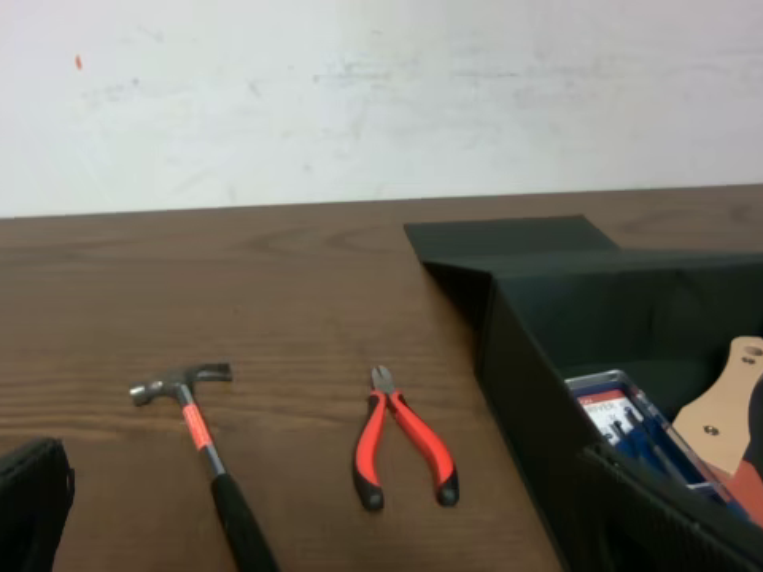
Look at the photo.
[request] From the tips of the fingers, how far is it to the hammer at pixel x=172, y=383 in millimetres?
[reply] 268 mm
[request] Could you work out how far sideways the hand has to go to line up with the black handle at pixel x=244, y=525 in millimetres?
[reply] left: 40 mm
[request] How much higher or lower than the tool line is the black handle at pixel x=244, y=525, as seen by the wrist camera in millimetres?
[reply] down: 148 mm
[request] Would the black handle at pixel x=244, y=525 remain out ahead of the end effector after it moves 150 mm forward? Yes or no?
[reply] no
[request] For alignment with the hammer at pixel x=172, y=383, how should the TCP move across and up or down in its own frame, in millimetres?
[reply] left: 100 mm, down: 136 mm
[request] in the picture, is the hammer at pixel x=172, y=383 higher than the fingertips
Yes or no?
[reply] yes
